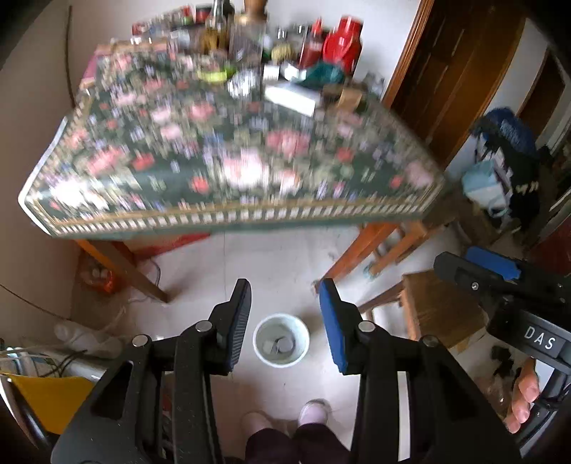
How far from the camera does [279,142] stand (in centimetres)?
26.7

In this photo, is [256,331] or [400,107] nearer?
[256,331]

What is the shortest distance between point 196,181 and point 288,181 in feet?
0.35

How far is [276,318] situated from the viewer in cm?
69.3

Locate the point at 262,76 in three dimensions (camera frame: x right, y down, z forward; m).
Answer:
(-0.054, -0.353, 0.413)

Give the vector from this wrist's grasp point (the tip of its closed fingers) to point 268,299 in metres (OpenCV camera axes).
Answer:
(-0.072, 0.252, 0.745)

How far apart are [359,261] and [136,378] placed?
2.059 feet

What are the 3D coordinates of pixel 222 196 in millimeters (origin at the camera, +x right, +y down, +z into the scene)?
(-77, -40, 256)

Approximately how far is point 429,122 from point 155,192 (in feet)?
6.34

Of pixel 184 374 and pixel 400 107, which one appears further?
pixel 400 107

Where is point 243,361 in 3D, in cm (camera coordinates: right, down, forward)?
(-16.1, 50.3, 72.1)

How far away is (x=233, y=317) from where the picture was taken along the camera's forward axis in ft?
0.27

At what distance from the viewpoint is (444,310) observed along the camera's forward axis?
46.3cm

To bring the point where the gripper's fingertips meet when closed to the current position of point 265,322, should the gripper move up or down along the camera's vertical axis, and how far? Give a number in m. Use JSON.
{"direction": "down", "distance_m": 0.274}

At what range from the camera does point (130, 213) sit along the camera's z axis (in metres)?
0.25

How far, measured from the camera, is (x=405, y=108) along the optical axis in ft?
4.98

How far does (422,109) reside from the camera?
136.2 centimetres

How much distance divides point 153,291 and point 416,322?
0.84 m

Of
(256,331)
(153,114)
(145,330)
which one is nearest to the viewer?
(153,114)

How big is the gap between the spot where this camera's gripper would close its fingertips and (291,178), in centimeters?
15.2

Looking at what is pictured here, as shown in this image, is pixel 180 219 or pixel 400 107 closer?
pixel 180 219

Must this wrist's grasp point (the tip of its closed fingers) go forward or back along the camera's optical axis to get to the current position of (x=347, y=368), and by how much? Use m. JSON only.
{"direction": "back", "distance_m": 0.063}

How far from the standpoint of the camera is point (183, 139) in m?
0.25

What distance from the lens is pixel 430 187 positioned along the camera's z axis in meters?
0.30

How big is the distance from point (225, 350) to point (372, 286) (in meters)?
1.04

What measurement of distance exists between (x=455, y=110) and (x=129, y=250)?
2171 millimetres

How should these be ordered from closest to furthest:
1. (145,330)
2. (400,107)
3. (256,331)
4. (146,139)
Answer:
(146,139) < (256,331) < (145,330) < (400,107)
